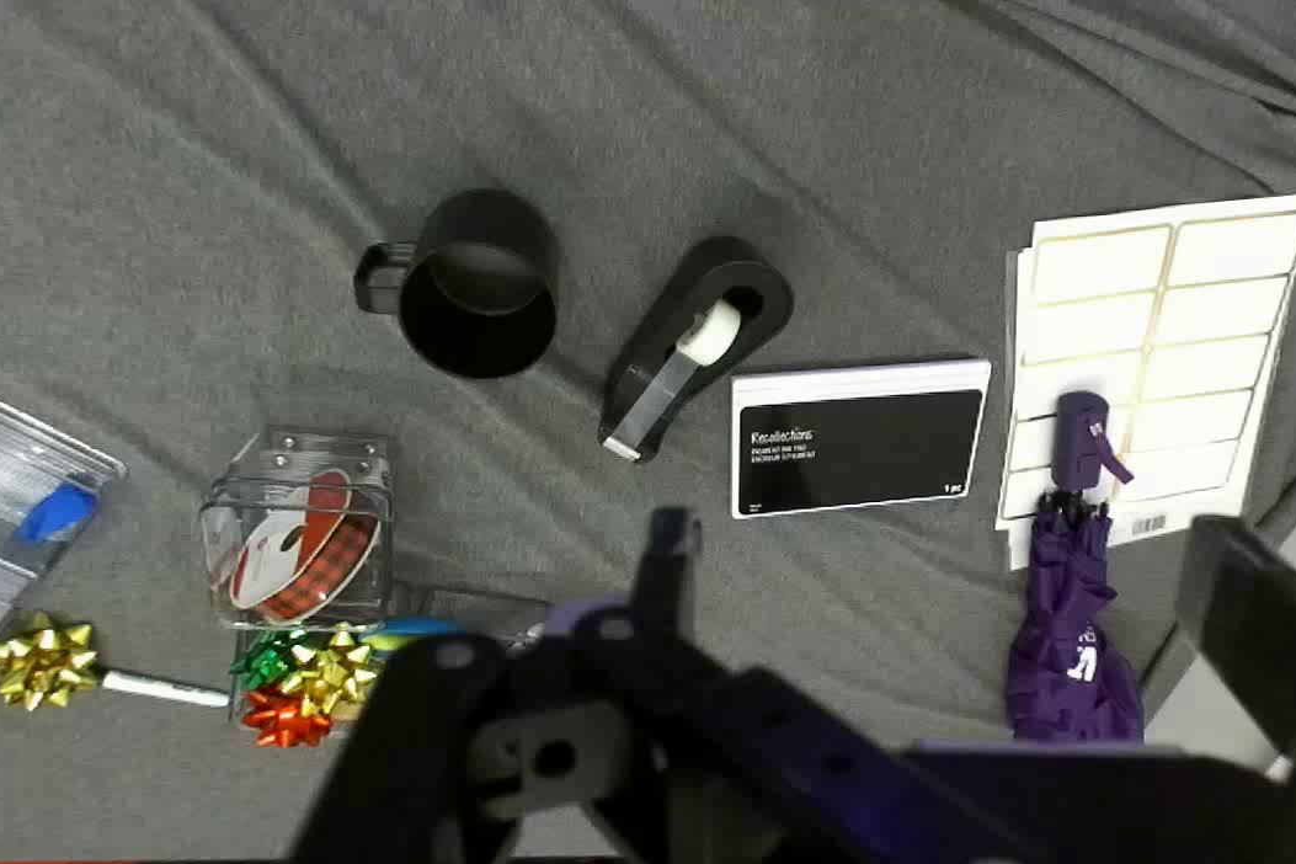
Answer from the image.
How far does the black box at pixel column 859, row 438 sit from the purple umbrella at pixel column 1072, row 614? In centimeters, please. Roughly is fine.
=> 28 centimeters
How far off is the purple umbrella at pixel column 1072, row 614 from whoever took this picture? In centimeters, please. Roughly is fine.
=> 81 centimeters
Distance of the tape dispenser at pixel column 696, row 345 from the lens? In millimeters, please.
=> 592 millimeters
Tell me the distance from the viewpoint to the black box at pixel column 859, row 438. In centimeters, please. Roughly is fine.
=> 70 centimeters
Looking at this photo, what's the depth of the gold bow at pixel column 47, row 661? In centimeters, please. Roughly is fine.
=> 65 centimeters
